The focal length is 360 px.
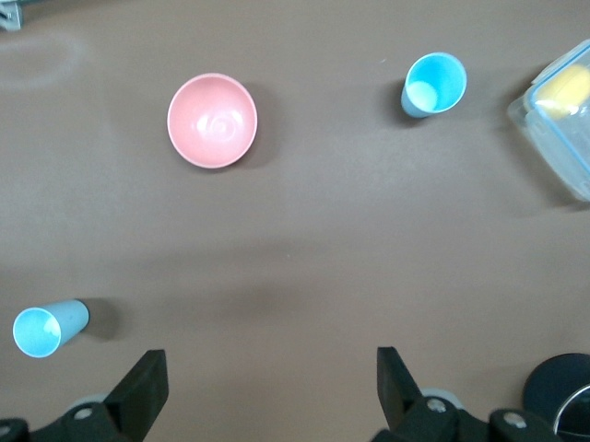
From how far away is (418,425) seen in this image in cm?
9.5

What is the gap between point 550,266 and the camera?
0.546m

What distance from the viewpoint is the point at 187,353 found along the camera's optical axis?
1.995 feet

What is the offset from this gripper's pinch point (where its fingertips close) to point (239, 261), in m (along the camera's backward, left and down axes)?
(-0.423, 0.084, 0.004)

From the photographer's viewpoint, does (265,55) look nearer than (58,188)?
Yes

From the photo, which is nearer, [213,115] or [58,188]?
[213,115]

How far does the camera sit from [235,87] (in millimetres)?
525

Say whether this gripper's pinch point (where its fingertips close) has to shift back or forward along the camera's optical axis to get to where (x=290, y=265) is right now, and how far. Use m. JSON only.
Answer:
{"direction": "forward", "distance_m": 0.416}

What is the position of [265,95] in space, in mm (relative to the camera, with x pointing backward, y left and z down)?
(-562, 49, -201)

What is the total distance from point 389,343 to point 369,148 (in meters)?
0.315

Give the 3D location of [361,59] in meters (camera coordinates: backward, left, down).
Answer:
(-0.545, -0.099, -0.251)

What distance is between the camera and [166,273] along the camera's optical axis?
59.9 centimetres

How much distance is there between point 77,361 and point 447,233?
66.8cm

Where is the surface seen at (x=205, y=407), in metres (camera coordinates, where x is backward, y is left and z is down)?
(-0.614, 0.160, 0.321)

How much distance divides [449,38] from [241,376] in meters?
0.633

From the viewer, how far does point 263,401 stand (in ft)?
1.981

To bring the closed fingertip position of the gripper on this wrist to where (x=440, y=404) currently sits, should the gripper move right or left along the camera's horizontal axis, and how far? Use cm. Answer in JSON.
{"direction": "right", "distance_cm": 5.2}

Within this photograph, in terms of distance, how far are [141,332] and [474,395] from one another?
0.564m

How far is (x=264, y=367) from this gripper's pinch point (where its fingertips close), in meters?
0.475

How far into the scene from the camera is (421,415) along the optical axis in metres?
0.100

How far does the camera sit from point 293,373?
59.5 cm

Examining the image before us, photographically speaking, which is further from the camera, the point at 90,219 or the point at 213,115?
the point at 90,219

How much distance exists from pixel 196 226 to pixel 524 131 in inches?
20.90

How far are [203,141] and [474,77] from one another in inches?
16.75

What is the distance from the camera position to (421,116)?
1.736 feet
